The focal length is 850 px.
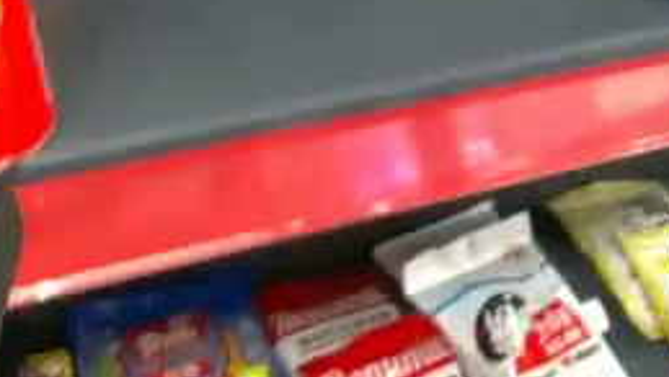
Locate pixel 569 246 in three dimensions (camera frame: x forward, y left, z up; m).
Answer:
(0.856, -0.238, -0.061)

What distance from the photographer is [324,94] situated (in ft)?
1.029

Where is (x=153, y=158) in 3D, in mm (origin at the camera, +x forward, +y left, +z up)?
(288, 62, 10)

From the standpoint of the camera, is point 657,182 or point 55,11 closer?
point 55,11

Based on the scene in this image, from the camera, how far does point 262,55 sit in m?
0.337

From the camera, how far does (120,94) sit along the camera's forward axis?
314mm

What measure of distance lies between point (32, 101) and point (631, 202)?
2.386 ft

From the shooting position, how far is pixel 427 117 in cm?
31.6

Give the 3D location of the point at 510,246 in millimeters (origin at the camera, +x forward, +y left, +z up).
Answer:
(777, -162, -56)

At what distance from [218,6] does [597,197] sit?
615 millimetres

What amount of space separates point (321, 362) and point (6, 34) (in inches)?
18.80

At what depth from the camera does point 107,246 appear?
0.289 meters

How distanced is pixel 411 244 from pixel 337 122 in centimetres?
48.5

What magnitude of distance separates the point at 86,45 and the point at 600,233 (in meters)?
0.627

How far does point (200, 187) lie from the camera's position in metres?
0.294

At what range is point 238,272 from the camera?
74.7 cm

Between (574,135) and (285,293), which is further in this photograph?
(285,293)

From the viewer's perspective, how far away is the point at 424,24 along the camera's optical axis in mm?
358

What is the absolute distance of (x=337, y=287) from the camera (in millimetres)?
767

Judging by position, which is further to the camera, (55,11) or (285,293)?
(285,293)

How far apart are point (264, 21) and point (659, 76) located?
0.531 feet
